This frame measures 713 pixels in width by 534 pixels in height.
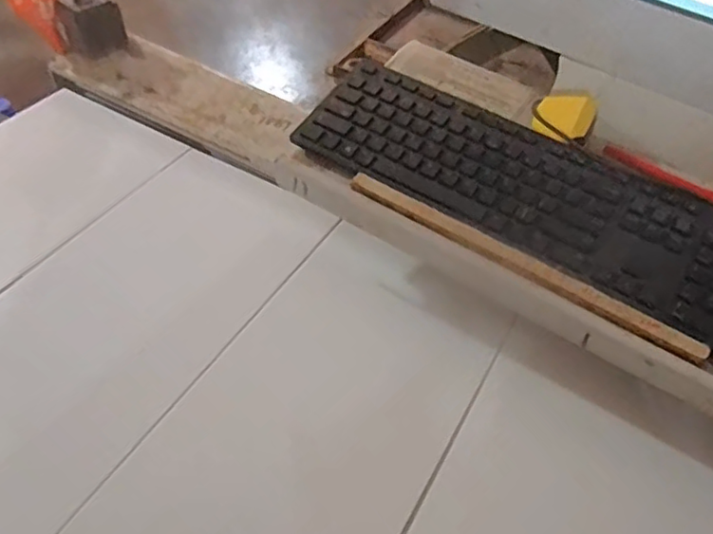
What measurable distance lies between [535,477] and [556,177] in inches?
10.02

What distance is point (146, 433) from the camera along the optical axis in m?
0.48

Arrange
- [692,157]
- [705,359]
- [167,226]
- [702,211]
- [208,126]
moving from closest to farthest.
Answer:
[705,359] → [702,211] → [692,157] → [167,226] → [208,126]

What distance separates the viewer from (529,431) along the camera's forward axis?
1.702ft

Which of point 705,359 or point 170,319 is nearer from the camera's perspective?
point 705,359

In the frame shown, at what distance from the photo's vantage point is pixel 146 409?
0.49m

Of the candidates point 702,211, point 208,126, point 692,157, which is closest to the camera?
point 702,211

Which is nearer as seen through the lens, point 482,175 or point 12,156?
point 482,175

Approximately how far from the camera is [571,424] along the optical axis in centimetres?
51.9

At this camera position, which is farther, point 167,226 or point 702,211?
point 167,226

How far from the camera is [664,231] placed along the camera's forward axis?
492mm

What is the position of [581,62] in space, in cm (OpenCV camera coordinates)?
(21.8, -19.8, 57.4)

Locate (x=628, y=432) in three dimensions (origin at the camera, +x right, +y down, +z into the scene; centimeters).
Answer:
(23.2, 14.1, 50.9)

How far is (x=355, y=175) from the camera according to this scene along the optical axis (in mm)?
549

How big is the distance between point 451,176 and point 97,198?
375 mm

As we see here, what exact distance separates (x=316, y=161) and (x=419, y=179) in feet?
0.32

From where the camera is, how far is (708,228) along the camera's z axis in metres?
0.49

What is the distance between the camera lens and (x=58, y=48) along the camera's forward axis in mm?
824

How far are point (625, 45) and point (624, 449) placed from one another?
0.36 m

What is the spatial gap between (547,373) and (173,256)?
0.37m

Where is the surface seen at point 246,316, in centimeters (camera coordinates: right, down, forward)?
(-9.8, 4.4, 55.9)

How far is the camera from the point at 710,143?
0.54m

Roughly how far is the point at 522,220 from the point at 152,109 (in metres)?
0.47
